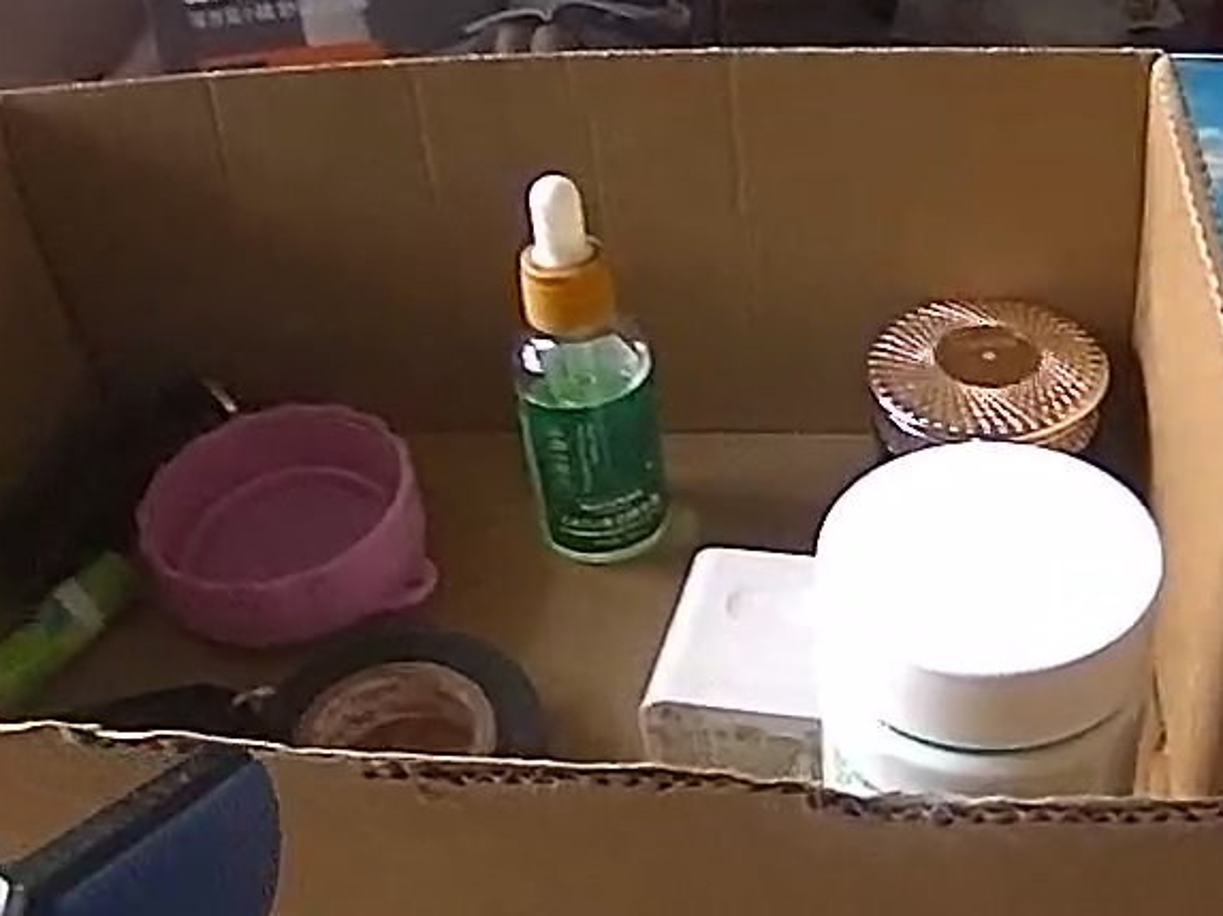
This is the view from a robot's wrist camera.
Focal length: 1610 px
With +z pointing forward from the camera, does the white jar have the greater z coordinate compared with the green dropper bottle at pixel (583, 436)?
no
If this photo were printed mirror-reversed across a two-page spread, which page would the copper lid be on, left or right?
left
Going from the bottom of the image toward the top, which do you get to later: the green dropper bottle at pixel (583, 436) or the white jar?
the green dropper bottle
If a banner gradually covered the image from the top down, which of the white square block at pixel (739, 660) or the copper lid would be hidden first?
the copper lid
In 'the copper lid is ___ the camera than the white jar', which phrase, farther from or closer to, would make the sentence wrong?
closer to
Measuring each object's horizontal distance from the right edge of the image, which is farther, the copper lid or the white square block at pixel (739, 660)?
the white square block
